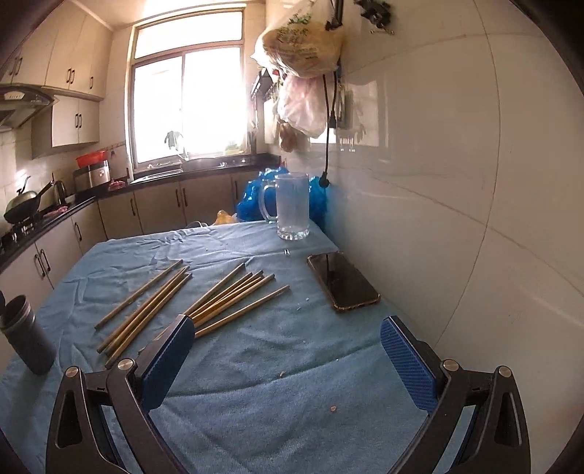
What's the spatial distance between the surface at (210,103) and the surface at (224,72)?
~34.8 centimetres
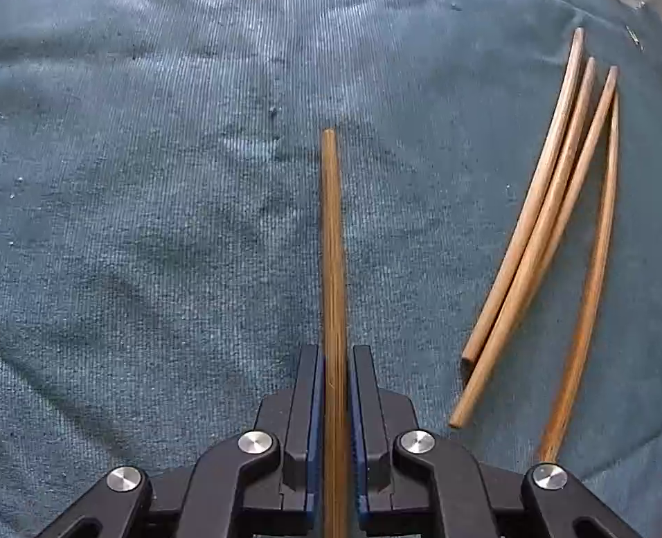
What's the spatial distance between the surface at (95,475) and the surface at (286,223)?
~10.3 centimetres
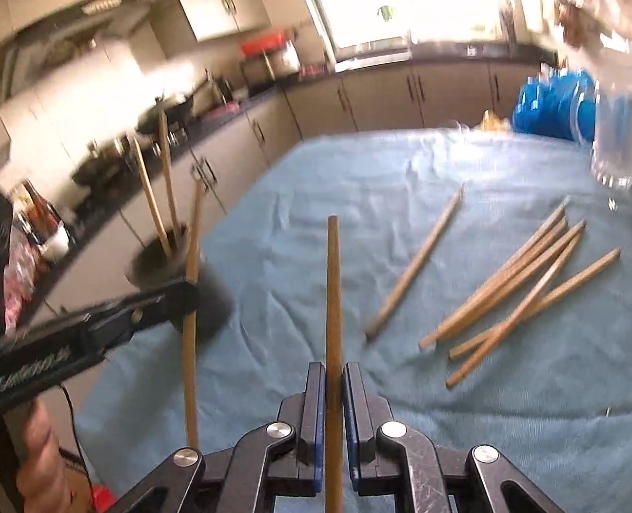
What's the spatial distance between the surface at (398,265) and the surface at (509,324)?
~12.2 centimetres
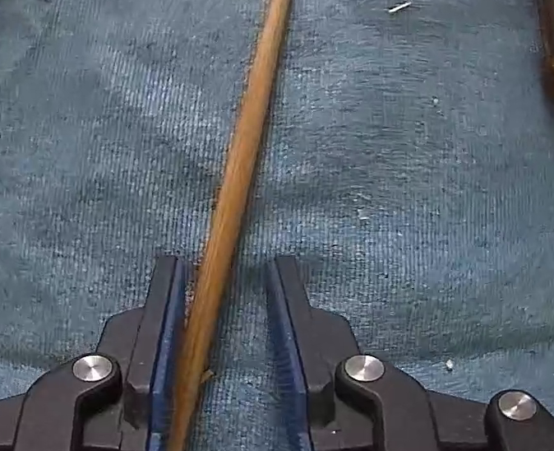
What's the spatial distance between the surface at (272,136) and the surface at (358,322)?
~5.4 centimetres
